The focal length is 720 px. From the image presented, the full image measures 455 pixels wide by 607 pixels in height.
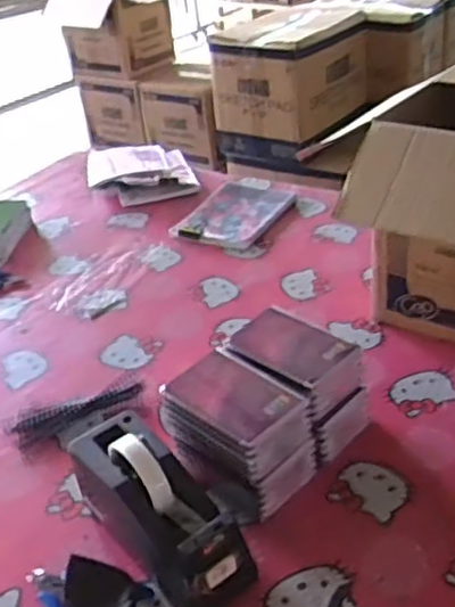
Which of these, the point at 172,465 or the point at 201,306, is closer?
the point at 172,465

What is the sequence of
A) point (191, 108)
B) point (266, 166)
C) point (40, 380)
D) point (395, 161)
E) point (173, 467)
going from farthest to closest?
1. point (191, 108)
2. point (266, 166)
3. point (40, 380)
4. point (395, 161)
5. point (173, 467)

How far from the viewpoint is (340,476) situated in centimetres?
78.2

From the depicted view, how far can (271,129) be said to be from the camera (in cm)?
221.2

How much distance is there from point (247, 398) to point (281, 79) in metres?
1.60

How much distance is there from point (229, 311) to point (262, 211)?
30.2cm

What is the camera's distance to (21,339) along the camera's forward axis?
105.3 centimetres

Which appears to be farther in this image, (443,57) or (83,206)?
(443,57)

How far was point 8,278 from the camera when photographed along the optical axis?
120.7 cm

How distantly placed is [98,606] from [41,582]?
0.07m

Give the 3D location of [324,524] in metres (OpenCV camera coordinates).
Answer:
(0.098, 0.222, 0.723)

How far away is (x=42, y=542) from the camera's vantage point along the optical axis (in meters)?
0.75

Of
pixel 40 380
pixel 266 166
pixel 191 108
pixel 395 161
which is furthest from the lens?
pixel 191 108

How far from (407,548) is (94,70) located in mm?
2382

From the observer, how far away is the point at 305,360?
794mm

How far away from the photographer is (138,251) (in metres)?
1.23

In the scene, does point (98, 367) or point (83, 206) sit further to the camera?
point (83, 206)

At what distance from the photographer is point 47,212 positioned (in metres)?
1.41

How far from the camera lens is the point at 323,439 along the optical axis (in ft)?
2.52

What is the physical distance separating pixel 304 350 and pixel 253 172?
1.63 meters

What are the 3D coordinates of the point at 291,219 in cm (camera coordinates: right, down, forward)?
(11.5, -15.0, 127.9)

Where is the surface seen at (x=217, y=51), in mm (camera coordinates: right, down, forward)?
(-29, -787, 2266)

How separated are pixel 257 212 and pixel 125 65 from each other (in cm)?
156.3
